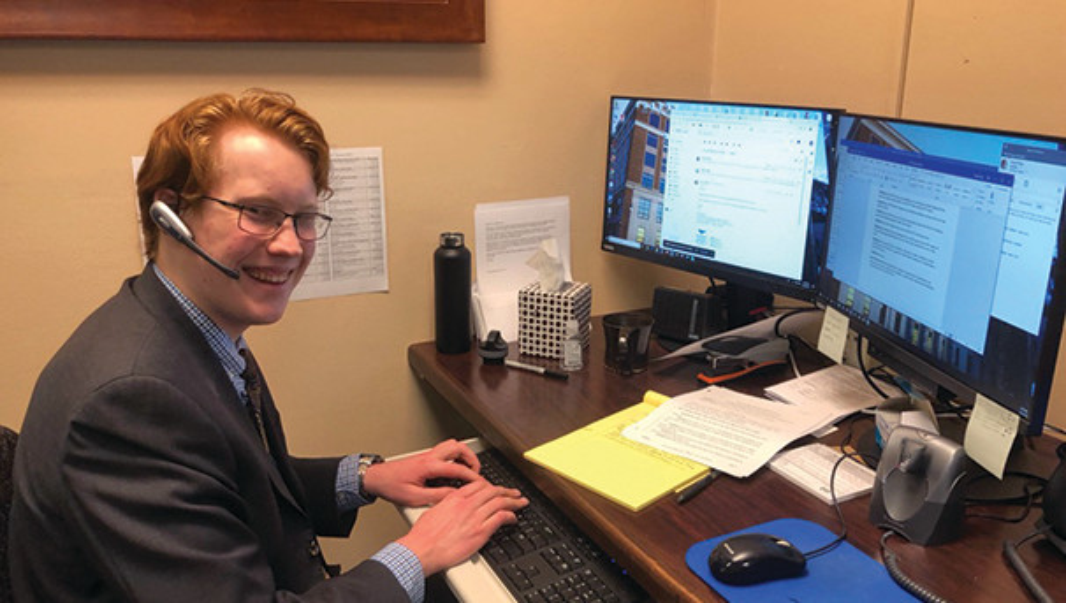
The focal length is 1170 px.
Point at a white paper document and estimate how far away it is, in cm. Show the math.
Position in the image: (725, 428)
Opposite edges: (623, 431), (827, 419)
Apparent span = √((827 − 623)² + (431 − 419)²) = 204 px
Real span ≈ 30.4 cm
Distance = focal length × real span / apparent span = 1170 × 30.4 / 204 = 174.4 cm
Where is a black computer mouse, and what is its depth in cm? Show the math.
Position in the image: (755, 559)
Opposite edges: (708, 559), (806, 559)
Apparent span = 806 − 708 = 98 px
Real span ≈ 11.7 cm
Distance = focal length × real span / apparent span = 1170 × 11.7 / 98 = 139.7 cm
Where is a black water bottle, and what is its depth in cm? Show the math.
Position in the image: (452, 294)
Opposite edges: (451, 232), (452, 352)
Apparent span = √((452 − 451)² + (352 − 232)²) = 120 px
Real span ≈ 21.5 cm
Distance = focal length × real span / apparent span = 1170 × 21.5 / 120 = 209.6 cm
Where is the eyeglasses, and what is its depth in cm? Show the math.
Position in the image: (277, 220)
Opposite edges: (201, 197), (328, 229)
Apparent span = √((328 − 201)² + (229 − 197)²) = 131 px
Real span ≈ 16.7 cm
Distance = focal length × real span / apparent span = 1170 × 16.7 / 131 = 149.2 cm
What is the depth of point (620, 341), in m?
1.968
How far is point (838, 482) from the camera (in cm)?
159.3
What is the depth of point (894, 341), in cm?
169.2
